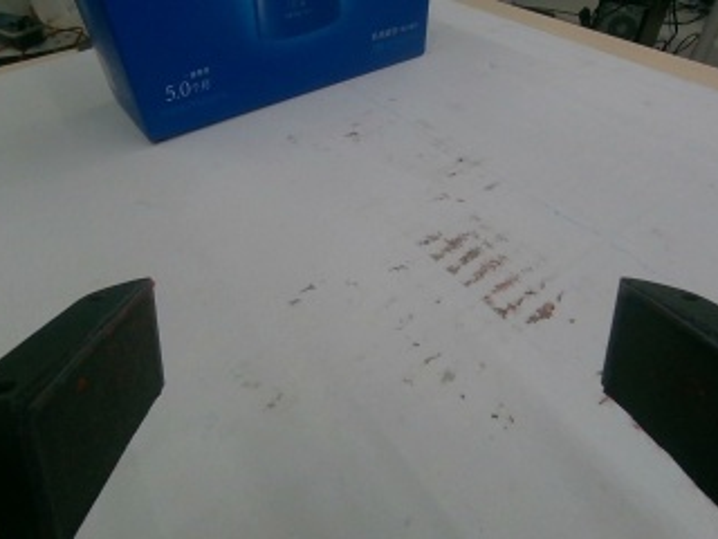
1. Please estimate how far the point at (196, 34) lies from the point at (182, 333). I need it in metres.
Roughly 0.202 m.
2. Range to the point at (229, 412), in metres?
Roughly 0.189 m.
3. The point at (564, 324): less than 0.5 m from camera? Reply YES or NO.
YES.
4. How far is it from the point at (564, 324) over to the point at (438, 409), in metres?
Roughly 0.068 m.
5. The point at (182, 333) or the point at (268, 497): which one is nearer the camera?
The point at (268, 497).
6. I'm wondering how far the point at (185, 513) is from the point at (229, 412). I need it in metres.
Roughly 0.038 m.
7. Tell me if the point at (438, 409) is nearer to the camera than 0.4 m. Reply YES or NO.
YES.
